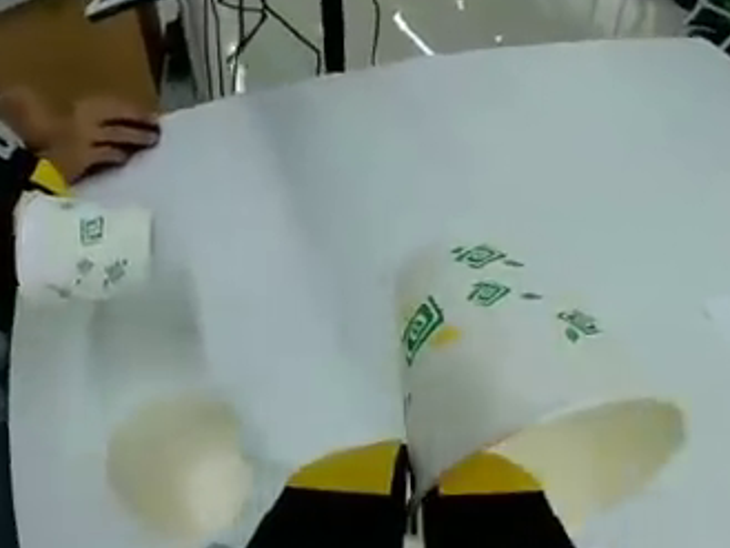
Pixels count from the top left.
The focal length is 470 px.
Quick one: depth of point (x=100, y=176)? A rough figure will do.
44 cm

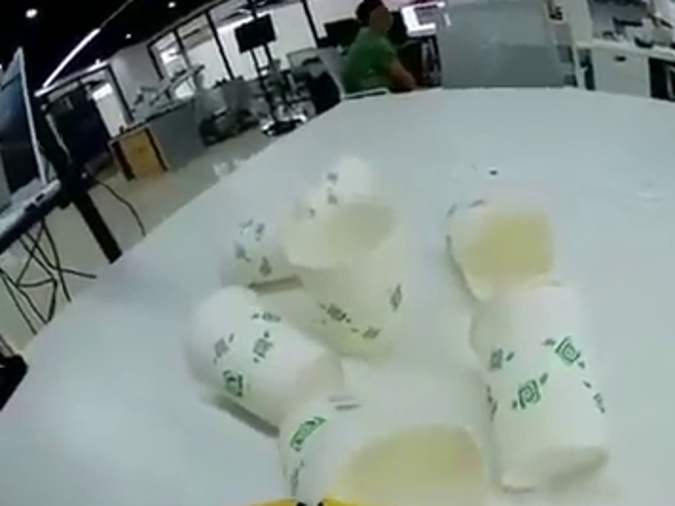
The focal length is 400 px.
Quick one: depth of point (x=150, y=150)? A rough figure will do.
408 cm

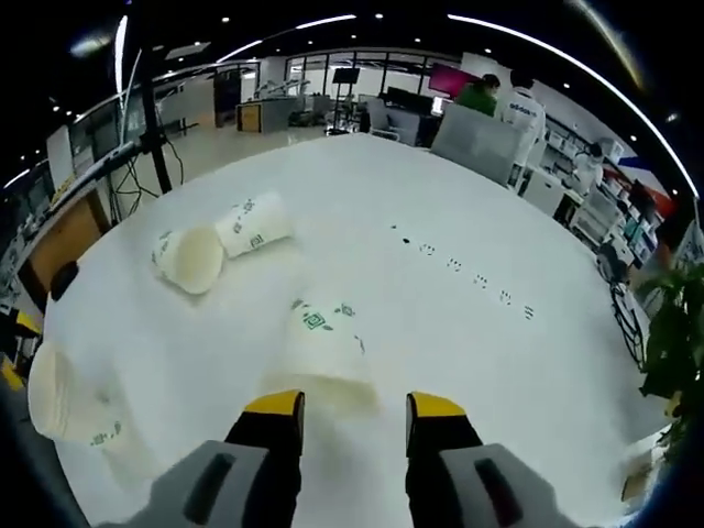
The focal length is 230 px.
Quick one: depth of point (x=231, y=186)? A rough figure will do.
39 cm

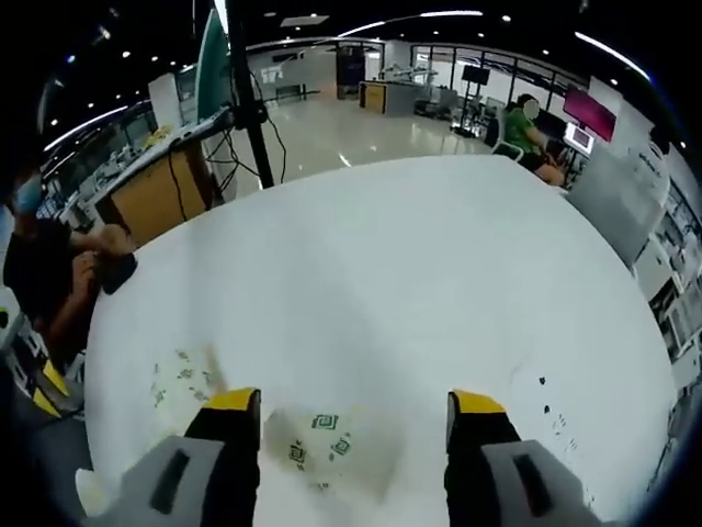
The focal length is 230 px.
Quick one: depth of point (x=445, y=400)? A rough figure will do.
17 cm

